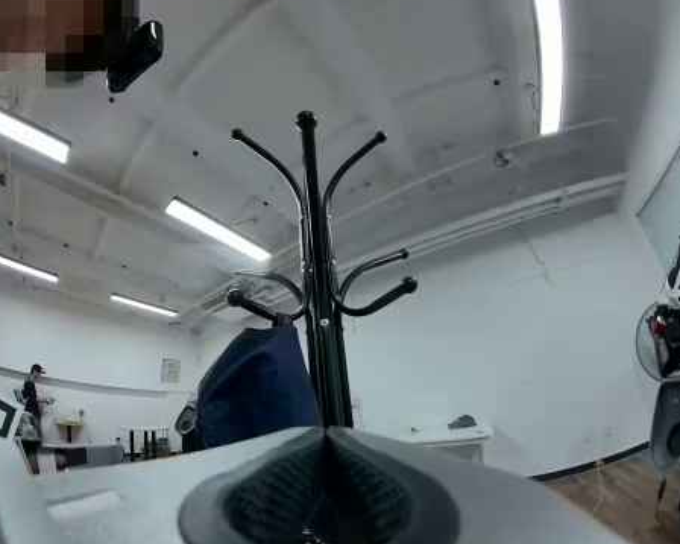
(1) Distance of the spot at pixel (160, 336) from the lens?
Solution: 444.1 cm.
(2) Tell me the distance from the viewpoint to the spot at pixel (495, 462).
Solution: 163.6 cm.
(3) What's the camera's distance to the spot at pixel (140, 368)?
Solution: 375.1 cm.
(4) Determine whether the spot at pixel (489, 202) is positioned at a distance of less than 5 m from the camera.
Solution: Yes.
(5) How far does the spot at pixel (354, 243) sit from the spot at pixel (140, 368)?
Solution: 528.7 cm.
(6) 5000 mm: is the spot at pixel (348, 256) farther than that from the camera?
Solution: No.
